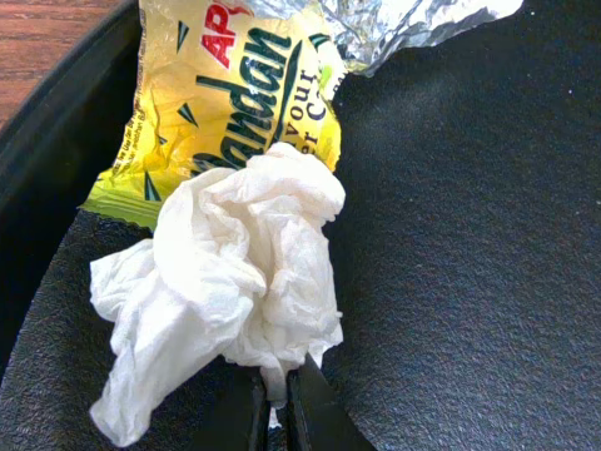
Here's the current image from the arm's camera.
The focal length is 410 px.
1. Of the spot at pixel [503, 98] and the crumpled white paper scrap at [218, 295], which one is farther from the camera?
spot at pixel [503, 98]
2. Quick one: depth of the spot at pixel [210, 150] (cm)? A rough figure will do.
9
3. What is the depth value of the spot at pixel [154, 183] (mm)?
84
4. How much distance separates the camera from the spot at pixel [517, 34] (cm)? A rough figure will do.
13
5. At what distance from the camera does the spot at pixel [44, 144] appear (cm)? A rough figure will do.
8
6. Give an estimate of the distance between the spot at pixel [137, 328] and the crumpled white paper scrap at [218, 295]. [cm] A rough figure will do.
2
